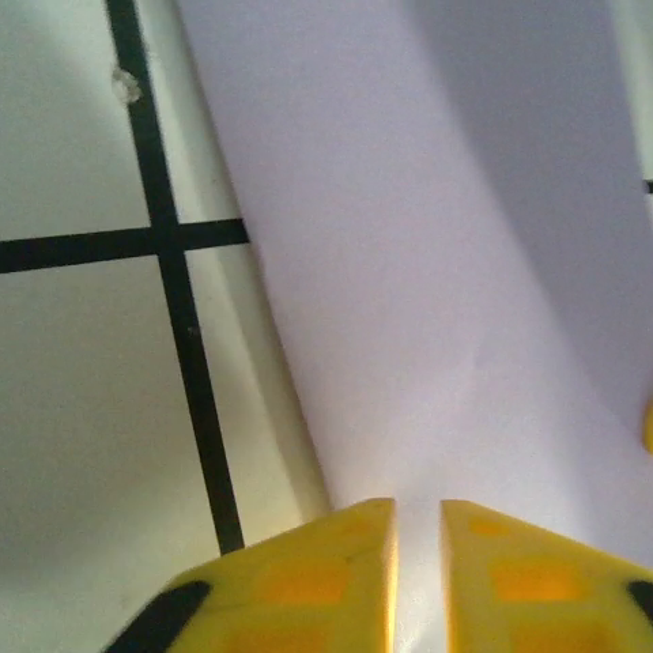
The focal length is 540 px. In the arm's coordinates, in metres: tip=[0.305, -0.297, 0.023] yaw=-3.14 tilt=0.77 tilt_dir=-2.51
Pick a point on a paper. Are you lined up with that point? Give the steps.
Paper: pixel (433, 162)
Spot straight below the gripper: (379, 506)
Gap right in the image ≈ 0.011 m
Gap up in the image ≈ 0.066 m
Image right, in the arm's axes = (cos(yaw), sin(yaw)) = (cos(-3.14), sin(-3.14)) = (-1.000, -0.002)
Image up, in the arm's axes = (-sin(yaw), cos(yaw)) = (0.002, -1.000)
Move = gap right * image right + gap up * image up = 0.011 * (-1.000, -0.002) + 0.066 * (0.002, -1.000) = (-0.011, -0.066) m
New position = tip + move = (0.305, -0.297) + (-0.011, -0.066) = (0.294, -0.363) m
Length of the move = sqrt((-0.011)^2 + (-0.066)^2) = 0.067 m
Lined up (within 0.02 m)? 0.067 >= 0.02, so no
